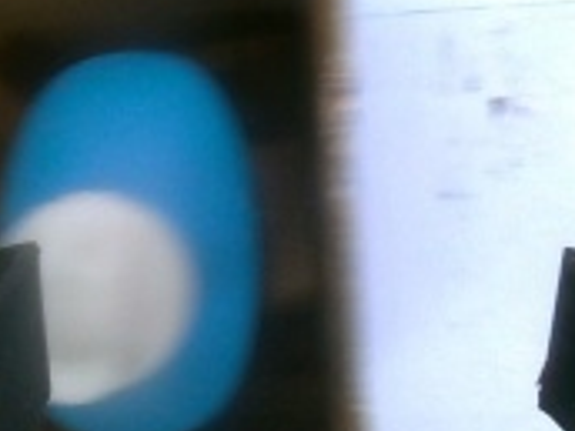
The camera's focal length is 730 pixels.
Let me know the depth of point [526, 299]. (Unit: inches)
12.3 inches

How far is point [549, 235] away from point [105, 178] (inches)?
8.8 inches

how far away is point [135, 128] from point [573, 131]
(Unit: inches)
8.7 inches

how far point [526, 299] from point [463, 38]
(Unit: inches)
4.4 inches

Which is nearer to the camera, would you say: point [135, 128] or point [486, 41]?
point [135, 128]

When you look at this photo, can you tell me which of the two, point [105, 178] or point [463, 38], is positioned farther away from the camera that took it?
point [463, 38]

depth of point [549, 235]
(Unit: inches)
12.3 inches

